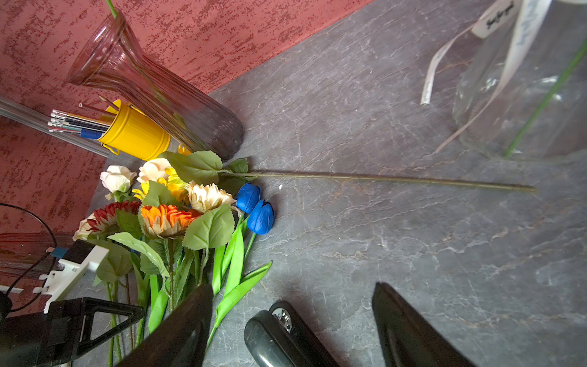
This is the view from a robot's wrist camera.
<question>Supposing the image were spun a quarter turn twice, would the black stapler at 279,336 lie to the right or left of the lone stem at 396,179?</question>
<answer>Right</answer>
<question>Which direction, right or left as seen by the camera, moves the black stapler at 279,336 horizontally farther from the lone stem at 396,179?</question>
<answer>Left</answer>
